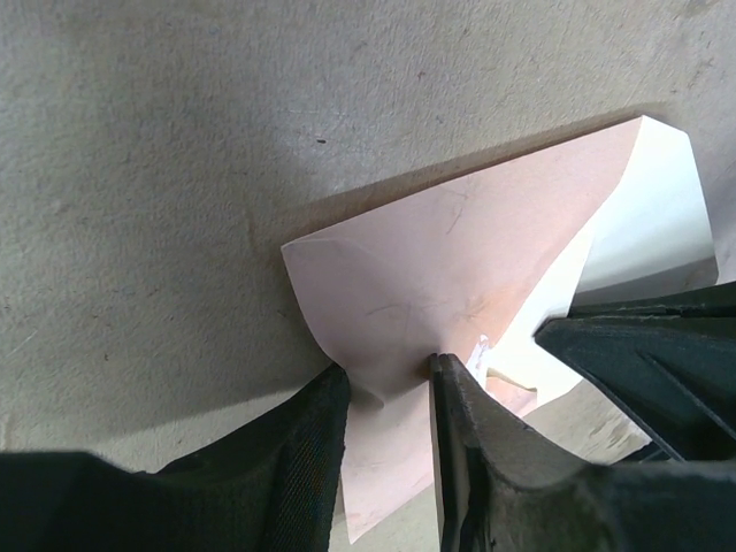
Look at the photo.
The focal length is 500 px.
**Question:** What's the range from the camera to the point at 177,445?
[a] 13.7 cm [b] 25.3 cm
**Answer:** [a]

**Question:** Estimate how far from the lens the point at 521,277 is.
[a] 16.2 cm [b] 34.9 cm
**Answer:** [a]

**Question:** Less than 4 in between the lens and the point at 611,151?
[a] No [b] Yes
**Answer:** [a]

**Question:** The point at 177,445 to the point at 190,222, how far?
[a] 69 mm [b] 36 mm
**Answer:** [a]

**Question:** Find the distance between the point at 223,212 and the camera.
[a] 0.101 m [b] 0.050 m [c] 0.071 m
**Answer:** [a]

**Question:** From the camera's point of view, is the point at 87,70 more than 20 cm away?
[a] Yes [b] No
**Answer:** [b]

